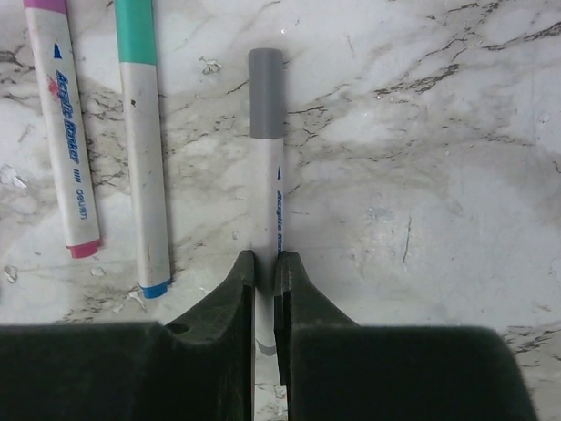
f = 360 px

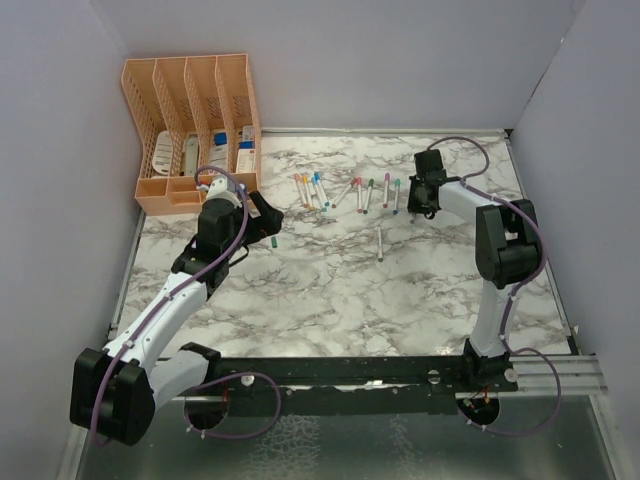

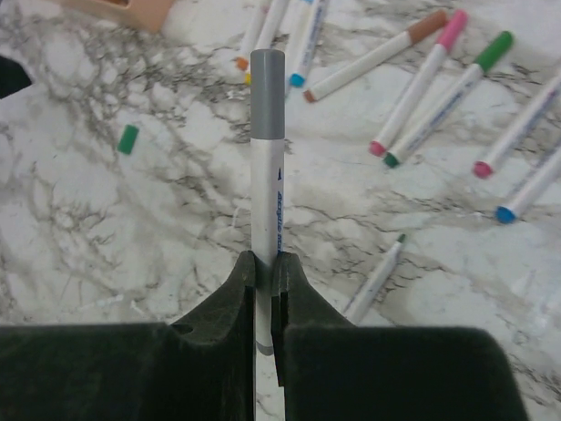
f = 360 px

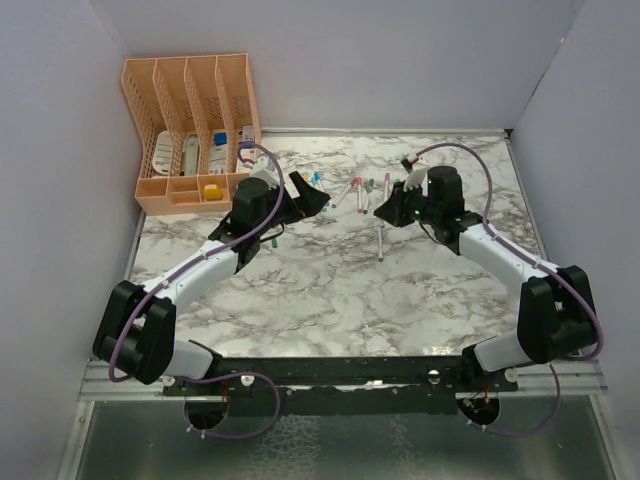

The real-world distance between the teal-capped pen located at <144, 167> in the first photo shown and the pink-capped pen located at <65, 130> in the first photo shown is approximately 3.3 centimeters.
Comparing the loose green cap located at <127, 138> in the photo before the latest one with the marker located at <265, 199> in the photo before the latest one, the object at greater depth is the loose green cap.
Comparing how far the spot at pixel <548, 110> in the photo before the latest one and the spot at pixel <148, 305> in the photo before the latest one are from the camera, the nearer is the spot at pixel <548, 110> in the photo before the latest one.
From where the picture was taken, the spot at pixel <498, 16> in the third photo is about 26.1 centimeters away.
